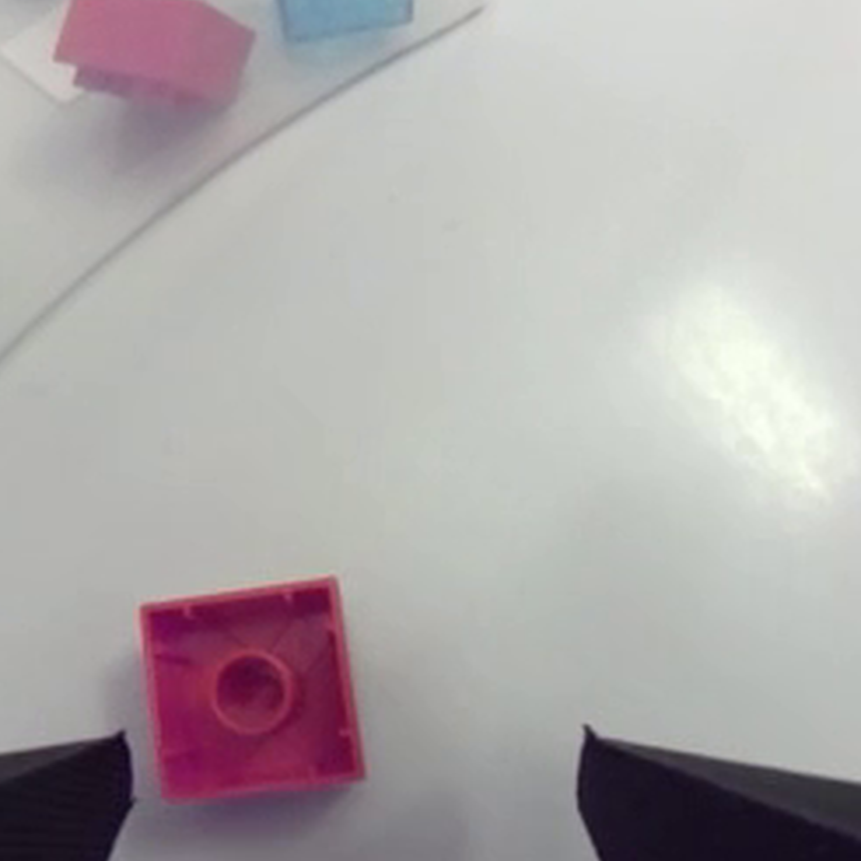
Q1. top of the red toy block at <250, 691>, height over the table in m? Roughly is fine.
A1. 0.02 m

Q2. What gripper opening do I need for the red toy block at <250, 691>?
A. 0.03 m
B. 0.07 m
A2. A

